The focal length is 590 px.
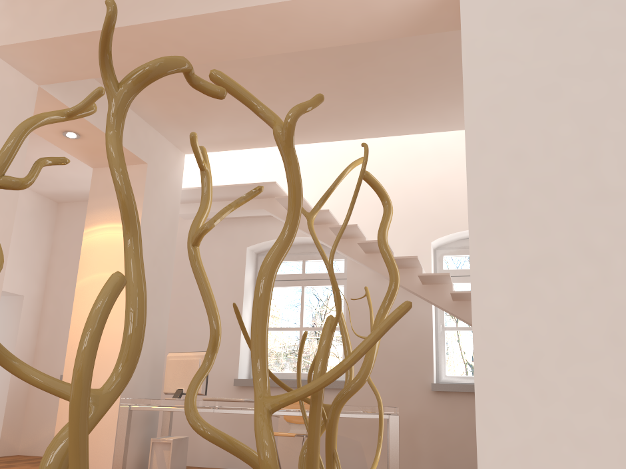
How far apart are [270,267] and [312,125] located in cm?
536

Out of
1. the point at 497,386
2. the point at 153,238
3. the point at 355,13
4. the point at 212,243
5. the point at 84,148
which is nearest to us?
the point at 497,386

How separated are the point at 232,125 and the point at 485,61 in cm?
573

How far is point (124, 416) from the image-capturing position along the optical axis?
4.76m

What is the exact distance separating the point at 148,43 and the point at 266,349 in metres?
3.73

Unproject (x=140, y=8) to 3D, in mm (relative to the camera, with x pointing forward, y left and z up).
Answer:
(3714, 1080, 1411)

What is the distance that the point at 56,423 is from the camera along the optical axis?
17.6 ft

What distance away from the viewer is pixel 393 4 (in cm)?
341

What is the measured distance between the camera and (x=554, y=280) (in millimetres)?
272

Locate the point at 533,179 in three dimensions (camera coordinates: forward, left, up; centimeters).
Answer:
(29, -11, 3)

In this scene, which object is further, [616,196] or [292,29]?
[292,29]

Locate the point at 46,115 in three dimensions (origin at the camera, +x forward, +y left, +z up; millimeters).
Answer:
(539, 241, 108)

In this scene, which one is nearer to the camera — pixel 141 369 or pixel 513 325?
pixel 513 325

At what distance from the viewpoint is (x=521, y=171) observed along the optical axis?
29 centimetres

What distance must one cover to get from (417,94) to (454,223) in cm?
210

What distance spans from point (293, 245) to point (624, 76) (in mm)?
7395

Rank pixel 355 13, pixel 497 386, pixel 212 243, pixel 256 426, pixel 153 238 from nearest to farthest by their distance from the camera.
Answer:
pixel 497 386 → pixel 256 426 → pixel 355 13 → pixel 153 238 → pixel 212 243

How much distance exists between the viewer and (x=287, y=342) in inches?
361

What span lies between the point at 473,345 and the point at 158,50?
4053mm

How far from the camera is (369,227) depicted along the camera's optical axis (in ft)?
23.2

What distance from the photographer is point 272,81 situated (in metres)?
5.05

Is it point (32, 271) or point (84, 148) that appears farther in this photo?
point (32, 271)

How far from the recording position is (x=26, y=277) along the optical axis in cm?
784
